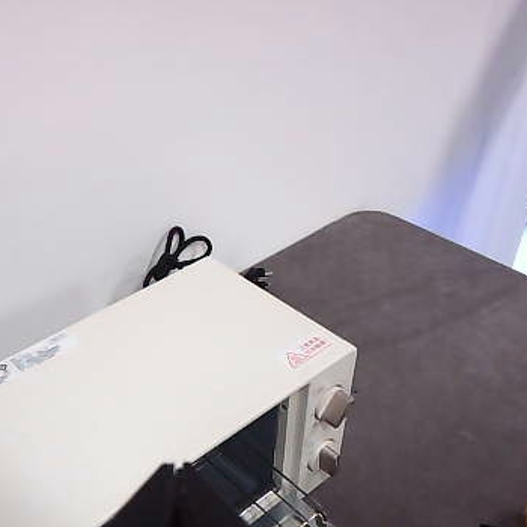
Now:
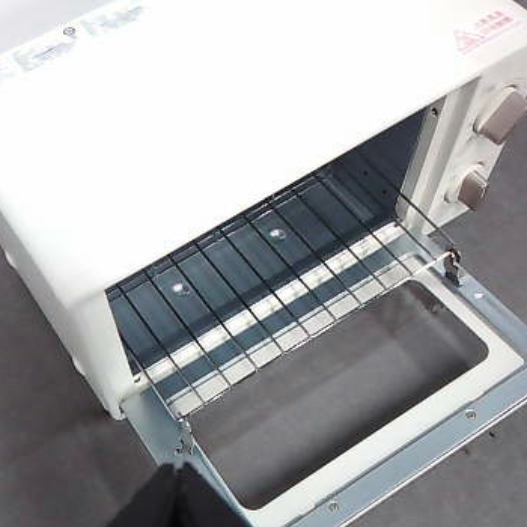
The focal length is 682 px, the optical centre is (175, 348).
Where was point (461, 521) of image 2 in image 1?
out of view
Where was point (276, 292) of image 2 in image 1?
out of view
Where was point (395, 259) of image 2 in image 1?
[276, 523]
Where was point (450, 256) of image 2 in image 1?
[319, 516]
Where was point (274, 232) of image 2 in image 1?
hidden
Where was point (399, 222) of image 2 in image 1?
[276, 491]
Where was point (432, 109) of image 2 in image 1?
[282, 406]
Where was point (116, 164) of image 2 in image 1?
[40, 467]
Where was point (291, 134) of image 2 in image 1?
[175, 435]
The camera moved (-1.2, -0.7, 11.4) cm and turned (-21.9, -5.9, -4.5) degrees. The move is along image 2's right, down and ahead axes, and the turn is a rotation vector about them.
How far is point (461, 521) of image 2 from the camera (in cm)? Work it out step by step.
Match in image 1: out of view, so can't triangulate
Estimated depth ≈ 50.4 cm
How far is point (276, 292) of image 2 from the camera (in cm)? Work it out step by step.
Match in image 1: out of view, so can't triangulate
Estimated depth ≈ 53.5 cm
